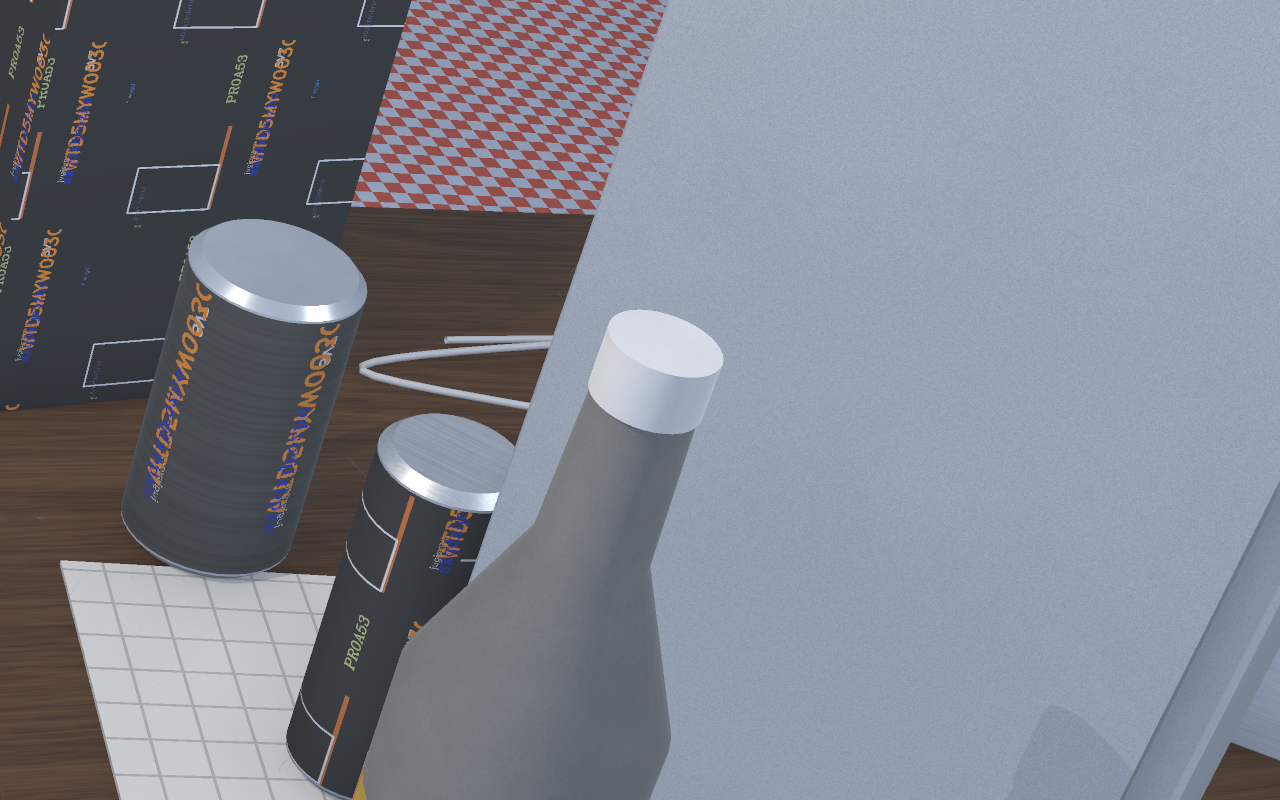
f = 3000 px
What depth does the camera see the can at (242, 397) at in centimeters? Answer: 107.1
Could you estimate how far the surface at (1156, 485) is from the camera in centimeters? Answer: 82.3
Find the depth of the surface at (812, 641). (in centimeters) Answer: 88.9
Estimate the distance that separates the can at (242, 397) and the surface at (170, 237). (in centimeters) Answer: 11.9
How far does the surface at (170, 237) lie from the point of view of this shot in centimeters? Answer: 116.4
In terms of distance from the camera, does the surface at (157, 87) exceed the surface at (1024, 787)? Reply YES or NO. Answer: YES
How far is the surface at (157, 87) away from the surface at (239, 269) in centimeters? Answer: 9.5
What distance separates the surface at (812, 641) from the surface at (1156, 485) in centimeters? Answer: 12.2
